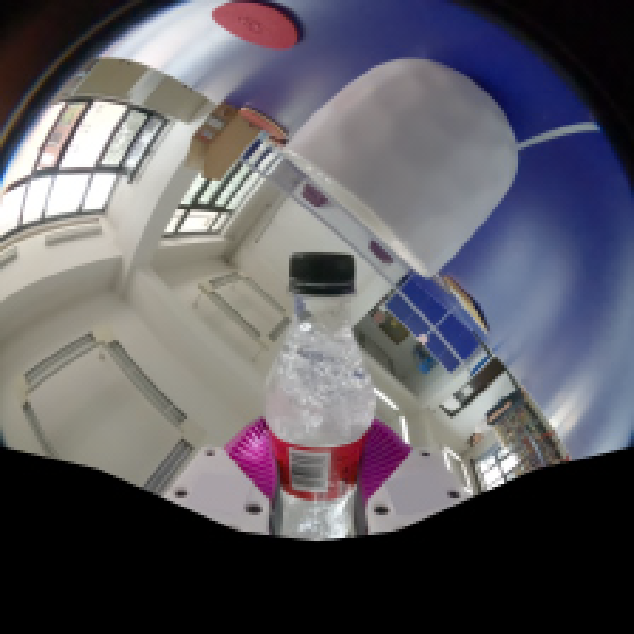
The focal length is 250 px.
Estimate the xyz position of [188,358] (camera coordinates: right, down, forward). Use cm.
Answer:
(-181.6, 58.8, 311.2)

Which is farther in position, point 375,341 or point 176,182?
point 375,341

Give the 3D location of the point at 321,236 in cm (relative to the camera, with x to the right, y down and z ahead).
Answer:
(9.7, -205.2, 615.0)

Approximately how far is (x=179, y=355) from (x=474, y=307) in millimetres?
3551

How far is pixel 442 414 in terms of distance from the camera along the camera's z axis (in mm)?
7272

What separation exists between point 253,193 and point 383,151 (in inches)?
243.68

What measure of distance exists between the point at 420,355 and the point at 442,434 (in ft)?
10.46

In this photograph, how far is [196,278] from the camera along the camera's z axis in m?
4.97

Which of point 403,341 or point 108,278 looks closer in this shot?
point 108,278

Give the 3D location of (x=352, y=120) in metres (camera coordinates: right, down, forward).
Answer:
(0.018, -0.103, 0.098)

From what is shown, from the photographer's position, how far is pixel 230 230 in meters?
5.92

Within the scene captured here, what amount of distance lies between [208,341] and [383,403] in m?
5.40

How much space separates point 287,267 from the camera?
6.54 m

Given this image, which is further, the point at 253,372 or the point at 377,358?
the point at 377,358

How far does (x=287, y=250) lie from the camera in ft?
20.98

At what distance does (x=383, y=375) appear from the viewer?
278.14 inches

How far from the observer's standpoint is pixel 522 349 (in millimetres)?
394

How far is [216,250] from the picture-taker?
5850 mm

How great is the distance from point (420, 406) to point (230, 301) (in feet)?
21.17

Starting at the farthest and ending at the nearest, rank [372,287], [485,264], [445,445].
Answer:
[445,445], [372,287], [485,264]

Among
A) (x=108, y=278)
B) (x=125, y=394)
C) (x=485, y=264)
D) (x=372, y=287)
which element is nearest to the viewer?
(x=485, y=264)

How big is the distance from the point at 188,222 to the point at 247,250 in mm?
2284

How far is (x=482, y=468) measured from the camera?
632.3 centimetres
